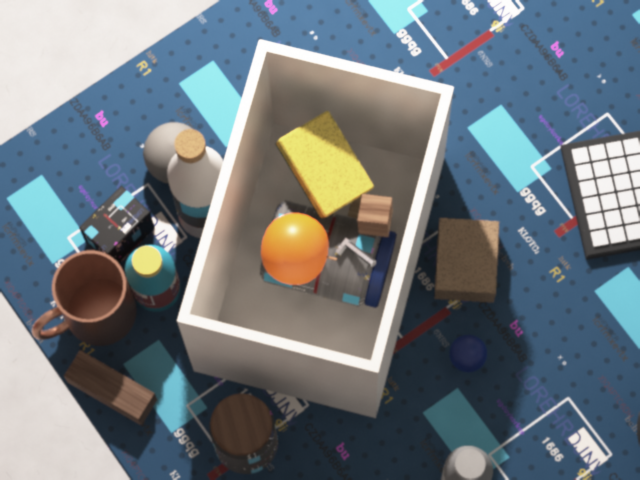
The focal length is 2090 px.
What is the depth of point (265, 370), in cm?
212.5
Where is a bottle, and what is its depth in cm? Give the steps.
Pixel: (153, 278)
Opposite edges: (130, 286), (175, 269)
Apparent size = sqrt((175 - 130)**2 + (286 - 269)**2) = 48 px
Real size ~ 5.1 cm
Depth = focal length * real size / apparent size = 2090 * 5.1 / 48 = 222.1 cm
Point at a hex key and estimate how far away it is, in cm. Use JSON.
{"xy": [355, 251], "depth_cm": 213.3}
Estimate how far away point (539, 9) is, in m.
2.33
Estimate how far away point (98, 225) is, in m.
2.21
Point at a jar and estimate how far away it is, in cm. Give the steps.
Pixel: (243, 433)
Opposite edges: (212, 440), (275, 427)
Apparent size = sqrt((275 - 212)**2 + (440 - 427)**2) = 64 px
Real size ~ 6.7 cm
Depth = focal length * real size / apparent size = 2090 * 6.7 / 64 = 218.8 cm
